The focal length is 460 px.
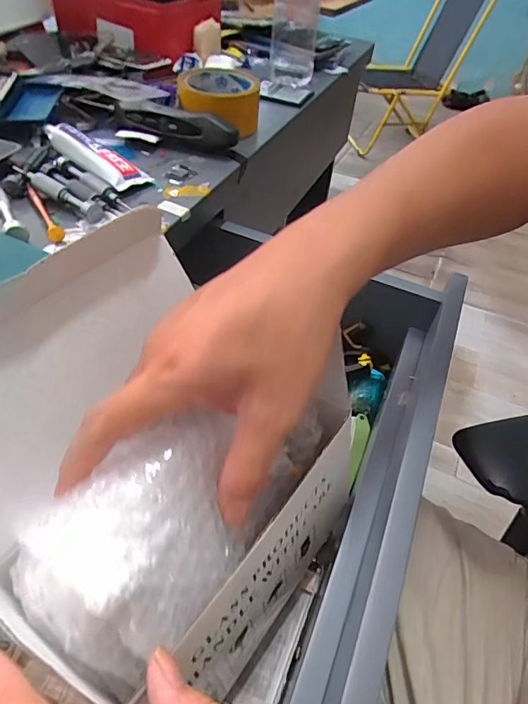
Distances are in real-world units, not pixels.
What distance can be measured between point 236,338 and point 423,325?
0.329 m

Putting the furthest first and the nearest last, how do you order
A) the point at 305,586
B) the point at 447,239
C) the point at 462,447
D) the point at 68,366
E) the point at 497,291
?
the point at 497,291, the point at 462,447, the point at 305,586, the point at 447,239, the point at 68,366

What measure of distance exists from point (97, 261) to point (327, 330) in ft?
0.460

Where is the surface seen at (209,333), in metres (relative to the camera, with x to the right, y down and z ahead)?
(-0.025, -0.009, 0.211)

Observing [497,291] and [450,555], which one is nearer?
[450,555]

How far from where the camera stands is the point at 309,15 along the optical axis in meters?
0.761

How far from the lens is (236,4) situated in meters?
1.380

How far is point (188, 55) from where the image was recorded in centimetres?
68.2

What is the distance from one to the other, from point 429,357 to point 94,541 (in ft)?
1.087

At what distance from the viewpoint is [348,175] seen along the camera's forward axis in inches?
84.82

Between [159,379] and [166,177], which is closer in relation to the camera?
[159,379]

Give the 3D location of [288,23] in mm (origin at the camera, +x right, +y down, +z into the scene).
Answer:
(38, -519, 726)

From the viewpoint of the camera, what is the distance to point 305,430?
269 millimetres

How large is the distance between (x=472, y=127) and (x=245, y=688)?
39.2 centimetres

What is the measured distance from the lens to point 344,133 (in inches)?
35.30

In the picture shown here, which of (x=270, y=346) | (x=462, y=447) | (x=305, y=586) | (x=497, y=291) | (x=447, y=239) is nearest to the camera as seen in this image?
(x=270, y=346)

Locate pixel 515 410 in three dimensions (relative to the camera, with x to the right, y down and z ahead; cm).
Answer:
(67.9, 15.7, 124.1)

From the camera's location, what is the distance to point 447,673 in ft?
1.252

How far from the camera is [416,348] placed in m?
0.476

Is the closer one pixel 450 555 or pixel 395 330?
pixel 450 555

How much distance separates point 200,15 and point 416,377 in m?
0.618

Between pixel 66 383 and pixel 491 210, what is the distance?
29.0 cm

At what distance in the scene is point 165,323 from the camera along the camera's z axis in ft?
0.773
